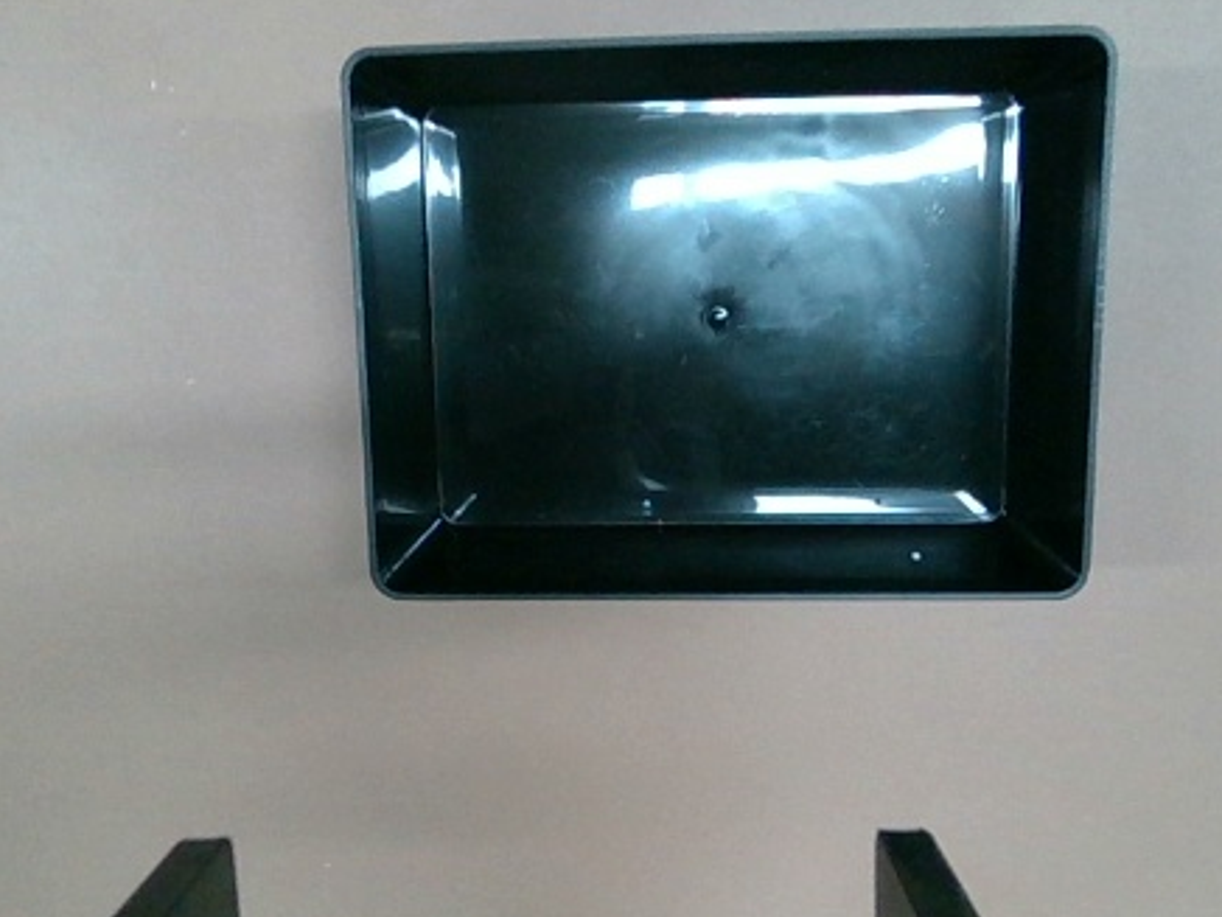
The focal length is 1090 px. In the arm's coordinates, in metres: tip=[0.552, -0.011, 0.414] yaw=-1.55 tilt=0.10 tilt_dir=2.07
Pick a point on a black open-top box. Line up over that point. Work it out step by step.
Black open-top box: at (721, 343)
Spot straight below the gripper: (671, 443)
Gap right in the picture ≈ 0.026 m
Gap up in the picture ≈ 0.052 m
Picture right, in the arm's axes = (cos(yaw), sin(yaw)) = (cos(-1.55), sin(-1.55)) = (0.021, -1.000)
Picture up, in the arm's axes = (-sin(yaw), cos(yaw)) = (1.000, 0.021)
Move = gap right * picture right + gap up * picture up = 0.026 * (0.021, -1.000) + 0.052 * (1.000, 0.021) = (0.053, -0.025) m
Target = tip + move = (0.552, -0.011) + (0.053, -0.025) = (0.605, -0.036) m
Length of the move = sqrt(0.053^2 + (-0.025)^2) = 0.059 m
Already lined up (within 0.02 m)? 0.059 >= 0.02, so no
